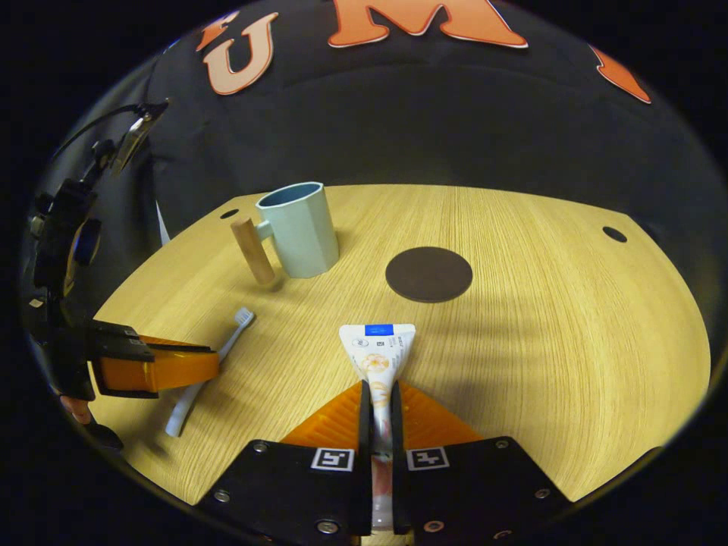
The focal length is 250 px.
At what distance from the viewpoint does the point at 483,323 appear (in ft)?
0.60

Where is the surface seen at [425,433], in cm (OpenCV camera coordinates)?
(2.5, 7.7, 7.9)

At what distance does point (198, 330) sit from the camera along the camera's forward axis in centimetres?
23.1

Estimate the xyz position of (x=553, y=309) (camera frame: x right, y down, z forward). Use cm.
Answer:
(17.8, 3.7, 17.5)

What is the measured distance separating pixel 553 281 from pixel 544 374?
0.404 ft

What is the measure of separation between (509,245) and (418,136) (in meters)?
0.28

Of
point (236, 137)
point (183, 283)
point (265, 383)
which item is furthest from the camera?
point (236, 137)

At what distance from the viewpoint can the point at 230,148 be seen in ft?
1.66

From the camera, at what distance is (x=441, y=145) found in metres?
0.37

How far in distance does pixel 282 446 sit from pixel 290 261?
21.9 centimetres

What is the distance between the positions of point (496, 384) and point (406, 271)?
154 millimetres

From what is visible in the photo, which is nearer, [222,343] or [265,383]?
[265,383]

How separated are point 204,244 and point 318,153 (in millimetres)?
328

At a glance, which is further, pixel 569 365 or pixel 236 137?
pixel 236 137

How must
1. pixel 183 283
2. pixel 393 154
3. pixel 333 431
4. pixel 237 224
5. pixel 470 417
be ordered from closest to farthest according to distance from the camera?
1. pixel 333 431
2. pixel 470 417
3. pixel 237 224
4. pixel 183 283
5. pixel 393 154

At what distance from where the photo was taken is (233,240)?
405 millimetres

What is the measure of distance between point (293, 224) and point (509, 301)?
223 mm

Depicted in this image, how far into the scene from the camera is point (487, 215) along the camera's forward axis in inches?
12.81

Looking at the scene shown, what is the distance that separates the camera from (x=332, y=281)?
0.26 meters

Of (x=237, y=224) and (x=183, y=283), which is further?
(x=183, y=283)

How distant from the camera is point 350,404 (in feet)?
0.35

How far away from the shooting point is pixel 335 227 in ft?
1.19

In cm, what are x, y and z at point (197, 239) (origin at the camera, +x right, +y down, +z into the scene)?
(-38.4, -9.1, 45.8)
